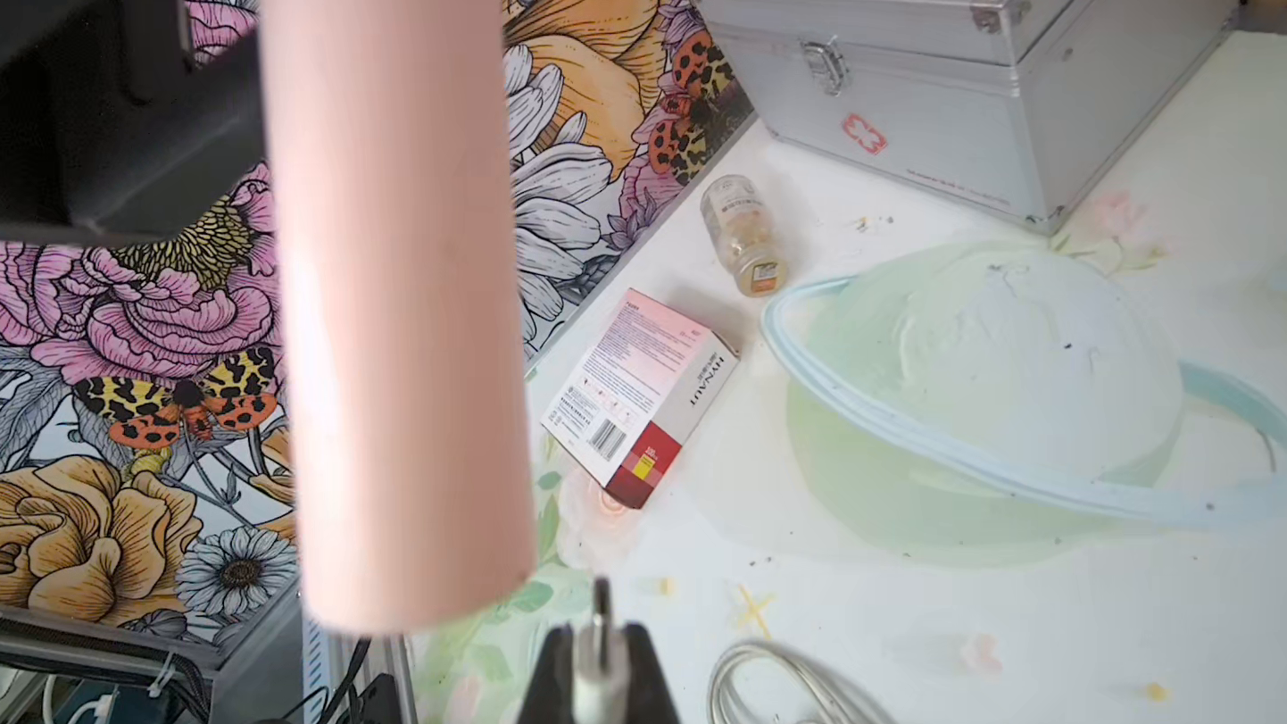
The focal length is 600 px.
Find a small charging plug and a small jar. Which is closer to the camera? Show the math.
Small charging plug: pixel (598, 661), depth ~ 8.2 cm
Small jar: pixel (741, 232), depth ~ 45.6 cm
Comparison: 8.2 < 45.6
Answer: small charging plug
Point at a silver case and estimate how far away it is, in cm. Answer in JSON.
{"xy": [959, 27], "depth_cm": 28.9}
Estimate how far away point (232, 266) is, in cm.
50.8
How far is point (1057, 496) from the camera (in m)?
0.30
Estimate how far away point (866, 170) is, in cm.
46.7
